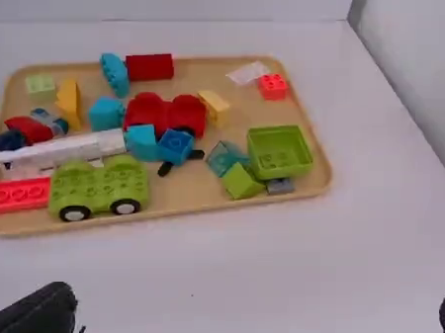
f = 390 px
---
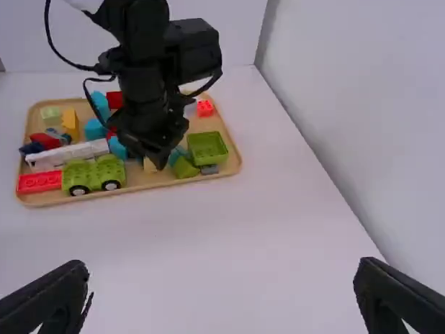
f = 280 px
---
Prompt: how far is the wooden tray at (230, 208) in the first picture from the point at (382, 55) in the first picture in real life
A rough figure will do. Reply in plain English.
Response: The distance separating the point at (382, 55) in the first picture and the wooden tray at (230, 208) in the first picture is roughly 432 millimeters.

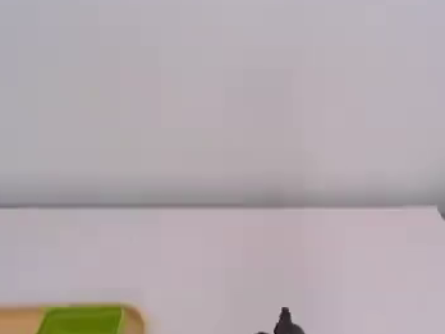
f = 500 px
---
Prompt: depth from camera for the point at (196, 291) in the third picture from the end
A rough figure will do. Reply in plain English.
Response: Relative to the camera, the point at (196, 291) in the third picture from the end sits at a depth of 369 millimeters.

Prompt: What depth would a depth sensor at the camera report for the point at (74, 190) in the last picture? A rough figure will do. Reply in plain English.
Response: In camera coordinates, the point at (74, 190) in the last picture has a depth of 642 millimeters.

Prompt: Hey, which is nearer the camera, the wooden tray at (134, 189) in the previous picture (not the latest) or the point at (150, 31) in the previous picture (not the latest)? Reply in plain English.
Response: Of the two, the wooden tray at (134, 189) in the previous picture (not the latest) and the point at (150, 31) in the previous picture (not the latest), the one nearest the camera is the point at (150, 31) in the previous picture (not the latest).

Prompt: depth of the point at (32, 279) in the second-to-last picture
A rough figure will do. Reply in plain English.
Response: The point at (32, 279) in the second-to-last picture lies at roughly 359 millimeters from the camera.

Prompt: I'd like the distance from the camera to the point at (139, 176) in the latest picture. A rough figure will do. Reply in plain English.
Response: Seen from the camera, the point at (139, 176) in the latest picture lies at a depth of 627 millimeters.

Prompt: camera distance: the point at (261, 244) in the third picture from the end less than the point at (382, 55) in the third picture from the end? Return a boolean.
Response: True

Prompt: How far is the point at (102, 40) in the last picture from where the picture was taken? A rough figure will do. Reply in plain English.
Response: In camera coordinates, the point at (102, 40) in the last picture has a depth of 542 millimeters.

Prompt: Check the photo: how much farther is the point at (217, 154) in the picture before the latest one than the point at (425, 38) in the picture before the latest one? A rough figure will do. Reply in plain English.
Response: Depth-wise, the point at (217, 154) in the picture before the latest one exceeds the point at (425, 38) in the picture before the latest one by 127 millimeters.

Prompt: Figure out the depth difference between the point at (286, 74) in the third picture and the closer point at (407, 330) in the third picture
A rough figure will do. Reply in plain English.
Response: Behind the point at (407, 330) in the third picture, at a greater camera distance, sits the point at (286, 74) in the third picture, by 112 millimeters.

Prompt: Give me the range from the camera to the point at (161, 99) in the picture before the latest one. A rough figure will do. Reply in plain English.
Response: The point at (161, 99) in the picture before the latest one is at a depth of 359 millimeters.

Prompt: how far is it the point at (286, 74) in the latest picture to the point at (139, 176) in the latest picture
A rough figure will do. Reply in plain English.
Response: The estimated distance from the point at (139, 176) in the latest picture to the point at (286, 74) in the latest picture is 221 millimeters.

